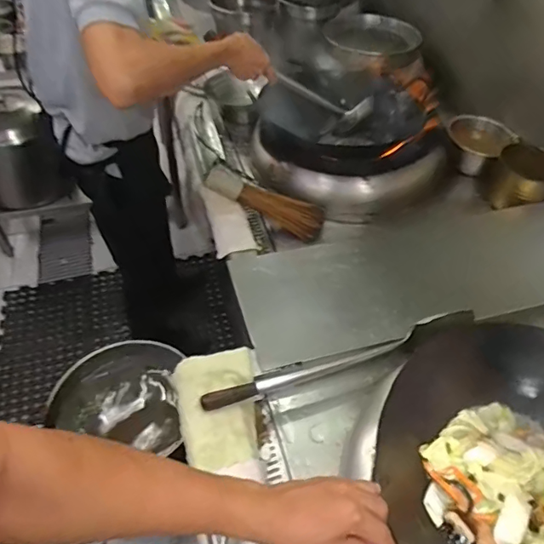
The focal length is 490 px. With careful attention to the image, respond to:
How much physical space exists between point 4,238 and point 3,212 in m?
0.160

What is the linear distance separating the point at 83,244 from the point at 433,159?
1.454m

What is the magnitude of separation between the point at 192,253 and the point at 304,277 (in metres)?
1.177

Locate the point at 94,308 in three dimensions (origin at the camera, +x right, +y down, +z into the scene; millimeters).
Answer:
(-639, 129, 1811)

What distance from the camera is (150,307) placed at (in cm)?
180.6

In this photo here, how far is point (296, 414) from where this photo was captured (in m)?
0.865

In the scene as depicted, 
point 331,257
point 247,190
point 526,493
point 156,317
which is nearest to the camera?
point 526,493

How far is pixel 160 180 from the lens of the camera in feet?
4.141

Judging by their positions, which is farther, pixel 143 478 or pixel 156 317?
pixel 156 317

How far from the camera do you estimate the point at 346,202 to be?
3.853 feet

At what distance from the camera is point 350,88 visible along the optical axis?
4.200ft

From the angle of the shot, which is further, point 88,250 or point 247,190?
point 88,250

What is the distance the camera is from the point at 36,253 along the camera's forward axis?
204.5 cm

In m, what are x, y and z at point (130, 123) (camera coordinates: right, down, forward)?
(-0.289, -0.307, 1.006)

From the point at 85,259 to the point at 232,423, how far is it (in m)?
1.459

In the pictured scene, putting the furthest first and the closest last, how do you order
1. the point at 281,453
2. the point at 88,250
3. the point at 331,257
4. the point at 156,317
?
the point at 88,250 > the point at 156,317 > the point at 331,257 > the point at 281,453

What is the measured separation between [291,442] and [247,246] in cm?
43.9

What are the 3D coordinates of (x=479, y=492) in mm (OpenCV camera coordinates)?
(273, 289, 650)

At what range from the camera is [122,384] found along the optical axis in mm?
1145

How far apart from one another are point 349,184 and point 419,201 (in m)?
0.228

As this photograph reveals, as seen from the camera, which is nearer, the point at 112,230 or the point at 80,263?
the point at 112,230

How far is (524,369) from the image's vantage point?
0.711 m

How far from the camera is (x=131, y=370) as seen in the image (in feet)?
3.834
